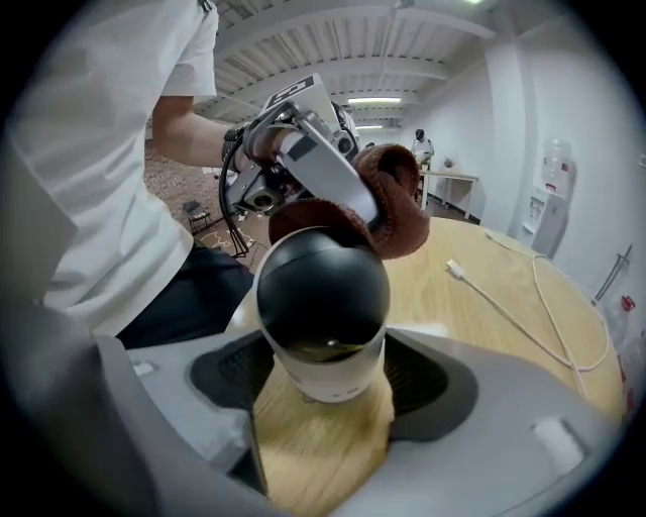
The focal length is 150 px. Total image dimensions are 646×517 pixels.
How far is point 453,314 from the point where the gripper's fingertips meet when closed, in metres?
0.138

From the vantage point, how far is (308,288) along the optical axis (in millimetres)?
51

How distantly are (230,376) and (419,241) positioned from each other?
0.104 metres

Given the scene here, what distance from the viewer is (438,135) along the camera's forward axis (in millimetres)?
2014

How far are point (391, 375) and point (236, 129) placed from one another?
0.274 m

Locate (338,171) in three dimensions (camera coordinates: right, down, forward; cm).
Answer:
(0.7, -4.2, 7.3)

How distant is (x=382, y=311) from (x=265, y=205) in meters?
0.143

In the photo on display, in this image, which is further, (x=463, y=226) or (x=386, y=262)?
(x=463, y=226)

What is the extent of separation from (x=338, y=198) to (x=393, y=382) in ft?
0.344

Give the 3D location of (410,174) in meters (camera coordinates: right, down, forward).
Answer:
(0.041, -0.038, 0.063)

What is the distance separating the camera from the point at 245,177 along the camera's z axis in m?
0.128

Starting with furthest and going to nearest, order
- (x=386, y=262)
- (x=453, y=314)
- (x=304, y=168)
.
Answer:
(x=386, y=262)
(x=453, y=314)
(x=304, y=168)

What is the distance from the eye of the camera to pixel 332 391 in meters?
0.071

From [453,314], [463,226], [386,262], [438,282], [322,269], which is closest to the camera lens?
[322,269]

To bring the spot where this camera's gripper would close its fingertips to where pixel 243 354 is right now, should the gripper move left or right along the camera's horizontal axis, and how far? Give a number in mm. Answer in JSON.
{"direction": "left", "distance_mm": 29}

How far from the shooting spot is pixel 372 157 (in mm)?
61

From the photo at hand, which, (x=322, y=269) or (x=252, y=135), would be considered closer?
(x=322, y=269)

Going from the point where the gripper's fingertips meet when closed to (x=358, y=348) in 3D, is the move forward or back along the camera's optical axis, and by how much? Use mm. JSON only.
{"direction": "back", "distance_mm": 52}

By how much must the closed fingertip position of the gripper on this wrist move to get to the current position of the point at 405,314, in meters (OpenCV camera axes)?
(0.086, 0.009, 0.030)

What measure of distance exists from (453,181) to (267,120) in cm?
308.2

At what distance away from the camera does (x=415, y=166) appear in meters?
0.061

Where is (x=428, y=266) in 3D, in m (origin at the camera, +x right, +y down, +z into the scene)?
(0.145, 0.019, 0.191)

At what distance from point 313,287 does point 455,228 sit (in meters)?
0.381

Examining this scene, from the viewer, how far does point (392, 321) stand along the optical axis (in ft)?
0.433

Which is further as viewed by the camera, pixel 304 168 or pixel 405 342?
pixel 304 168

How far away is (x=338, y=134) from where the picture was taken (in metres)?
0.137

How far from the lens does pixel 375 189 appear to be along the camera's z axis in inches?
2.58
